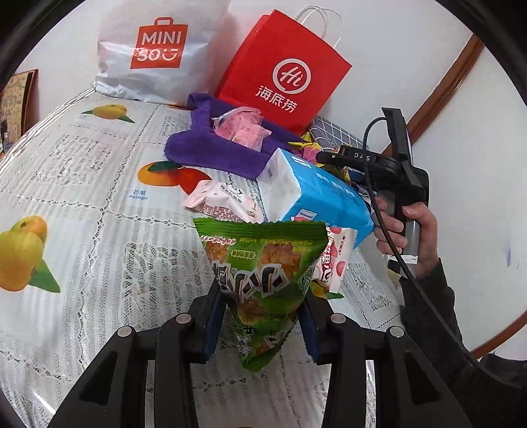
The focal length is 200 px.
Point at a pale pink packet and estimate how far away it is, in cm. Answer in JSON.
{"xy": [222, 201], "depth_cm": 16.6}
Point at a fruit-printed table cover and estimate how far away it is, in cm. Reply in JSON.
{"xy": [96, 225], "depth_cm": 10.9}
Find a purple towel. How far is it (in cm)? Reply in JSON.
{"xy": [198, 146], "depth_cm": 20.2}
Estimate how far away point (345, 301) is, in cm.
19.2
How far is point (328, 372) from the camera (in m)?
0.12
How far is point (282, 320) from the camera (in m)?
0.09
